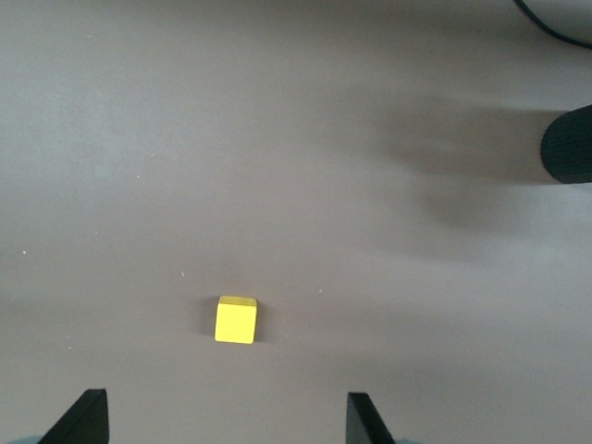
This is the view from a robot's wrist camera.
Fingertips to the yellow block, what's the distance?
around 14.0in
